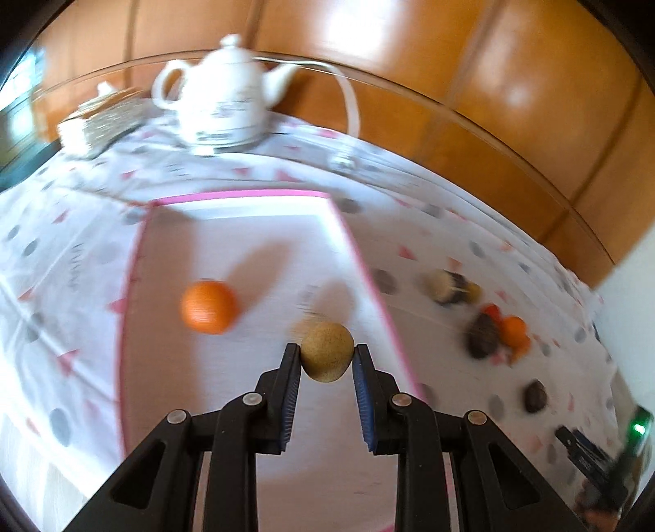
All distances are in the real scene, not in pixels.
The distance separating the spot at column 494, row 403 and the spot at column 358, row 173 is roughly 37.9 centimeters.
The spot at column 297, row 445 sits 13.9 centimeters from the camera.
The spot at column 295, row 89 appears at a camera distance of 36.3 centimeters.
